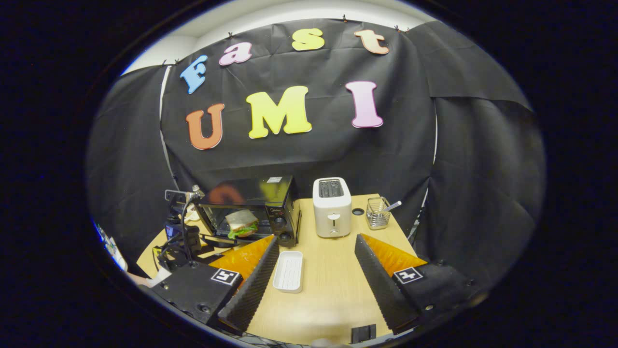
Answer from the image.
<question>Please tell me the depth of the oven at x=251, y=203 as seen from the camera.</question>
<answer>0.414 m</answer>
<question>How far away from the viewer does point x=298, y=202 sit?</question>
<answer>0.620 m</answer>
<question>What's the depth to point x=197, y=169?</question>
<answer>0.856 m</answer>
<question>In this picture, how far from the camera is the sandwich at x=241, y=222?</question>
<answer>0.509 m</answer>
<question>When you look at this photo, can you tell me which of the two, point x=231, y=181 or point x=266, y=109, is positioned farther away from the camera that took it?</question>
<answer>Point x=266, y=109</answer>
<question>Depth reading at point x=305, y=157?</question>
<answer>0.804 m</answer>
